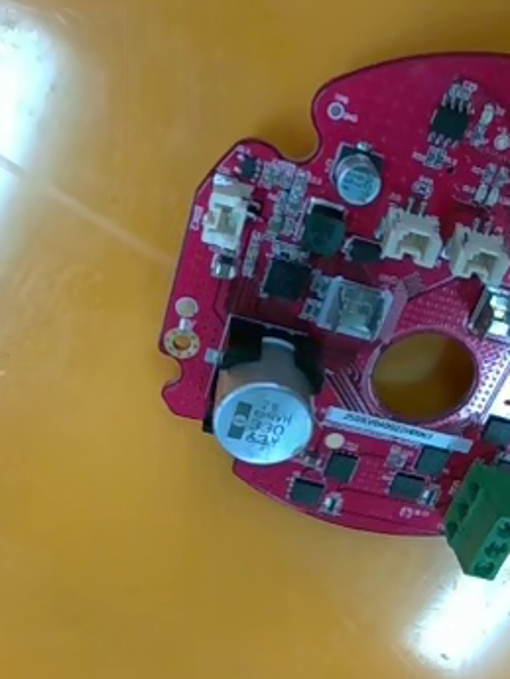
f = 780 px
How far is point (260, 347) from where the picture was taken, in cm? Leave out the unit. 12.6
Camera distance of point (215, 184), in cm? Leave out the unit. 11.7
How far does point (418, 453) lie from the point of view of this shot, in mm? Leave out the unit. 142
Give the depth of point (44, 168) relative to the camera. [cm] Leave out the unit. 12.9
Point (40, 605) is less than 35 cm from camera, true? Yes.
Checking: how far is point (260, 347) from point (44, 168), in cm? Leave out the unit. 4.5
